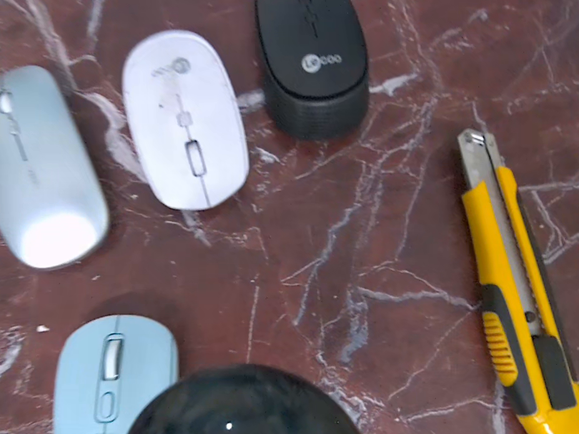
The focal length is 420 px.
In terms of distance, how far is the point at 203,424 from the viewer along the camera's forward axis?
7.4 centimetres

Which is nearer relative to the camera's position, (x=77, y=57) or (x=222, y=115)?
(x=222, y=115)

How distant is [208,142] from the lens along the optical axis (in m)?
0.222

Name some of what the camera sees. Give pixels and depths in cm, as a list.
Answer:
- pale blue mouse (103, 383): 18.2 cm
- silver mouse (35, 162): 21.0 cm

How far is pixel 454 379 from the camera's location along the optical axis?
0.230 meters

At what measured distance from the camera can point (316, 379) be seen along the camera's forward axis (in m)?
0.223

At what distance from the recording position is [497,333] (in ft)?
0.732

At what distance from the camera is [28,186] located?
207 mm

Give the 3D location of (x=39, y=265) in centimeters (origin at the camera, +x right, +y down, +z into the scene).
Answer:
(-13.3, 2.4, 21.1)

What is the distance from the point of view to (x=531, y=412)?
213mm

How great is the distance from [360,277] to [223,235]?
0.260 feet

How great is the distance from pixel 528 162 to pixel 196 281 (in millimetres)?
204

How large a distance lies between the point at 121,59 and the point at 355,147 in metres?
0.150

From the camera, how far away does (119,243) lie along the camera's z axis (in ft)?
0.751

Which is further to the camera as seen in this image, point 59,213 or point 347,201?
point 347,201

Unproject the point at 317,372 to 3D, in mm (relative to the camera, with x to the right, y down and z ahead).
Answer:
(14, 78, 223)

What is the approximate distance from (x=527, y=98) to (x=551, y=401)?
0.162 metres

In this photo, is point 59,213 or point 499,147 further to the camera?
point 499,147
